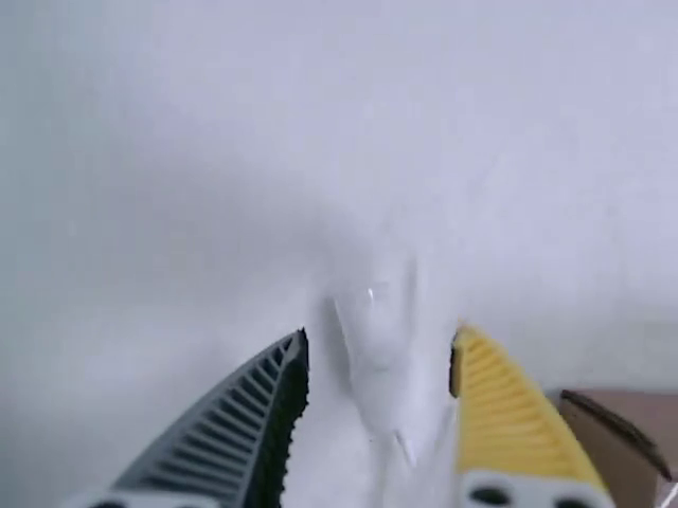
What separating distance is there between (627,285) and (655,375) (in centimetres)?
3.3

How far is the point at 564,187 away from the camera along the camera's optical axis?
161mm

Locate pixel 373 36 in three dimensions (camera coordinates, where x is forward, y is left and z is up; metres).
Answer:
(0.157, -0.011, 0.072)

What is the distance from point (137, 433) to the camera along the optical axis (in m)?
0.158

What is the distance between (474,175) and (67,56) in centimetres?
13.7

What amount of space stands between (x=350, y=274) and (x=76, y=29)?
0.386 ft

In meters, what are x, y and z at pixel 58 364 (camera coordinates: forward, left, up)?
(0.155, 0.091, -0.035)

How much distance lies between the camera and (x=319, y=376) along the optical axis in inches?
6.27

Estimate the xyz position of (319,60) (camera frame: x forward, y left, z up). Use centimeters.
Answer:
(15.6, 0.7, 6.4)

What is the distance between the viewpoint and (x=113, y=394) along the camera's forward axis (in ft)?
0.514

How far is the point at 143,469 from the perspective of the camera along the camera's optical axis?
0.272 feet

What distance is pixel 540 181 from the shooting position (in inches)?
6.33

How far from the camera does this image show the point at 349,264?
159 mm

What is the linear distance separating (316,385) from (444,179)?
81mm

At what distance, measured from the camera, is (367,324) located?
158mm

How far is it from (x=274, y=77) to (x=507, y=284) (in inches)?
4.06

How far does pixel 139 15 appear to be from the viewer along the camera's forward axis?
153 millimetres

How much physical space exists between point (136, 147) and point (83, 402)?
85 millimetres
